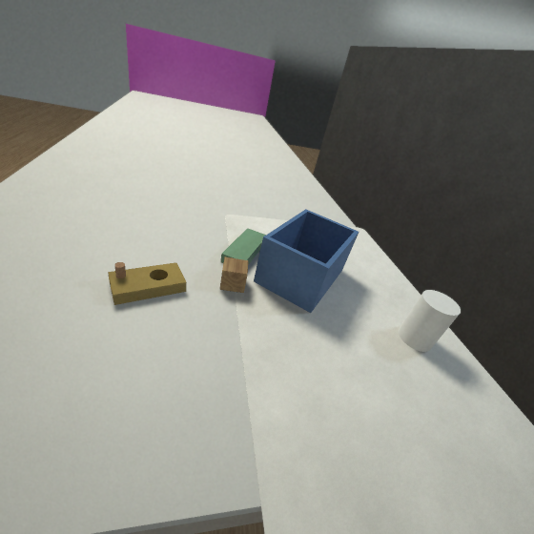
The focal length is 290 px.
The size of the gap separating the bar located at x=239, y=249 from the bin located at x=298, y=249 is 2 cm.
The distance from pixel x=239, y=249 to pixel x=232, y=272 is 7 cm.
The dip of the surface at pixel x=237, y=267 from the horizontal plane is 1°.
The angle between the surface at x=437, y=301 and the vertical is 90°.
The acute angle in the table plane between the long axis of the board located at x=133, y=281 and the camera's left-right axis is 30°.
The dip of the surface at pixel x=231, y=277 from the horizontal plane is 89°.
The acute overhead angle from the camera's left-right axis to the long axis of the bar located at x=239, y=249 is 70°.
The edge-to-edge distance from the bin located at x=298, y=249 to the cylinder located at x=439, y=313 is 10 cm.
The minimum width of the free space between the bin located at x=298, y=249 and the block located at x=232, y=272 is 1 cm.
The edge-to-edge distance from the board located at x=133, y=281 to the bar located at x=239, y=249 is 6 cm.
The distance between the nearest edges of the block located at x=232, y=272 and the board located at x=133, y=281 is 4 cm.
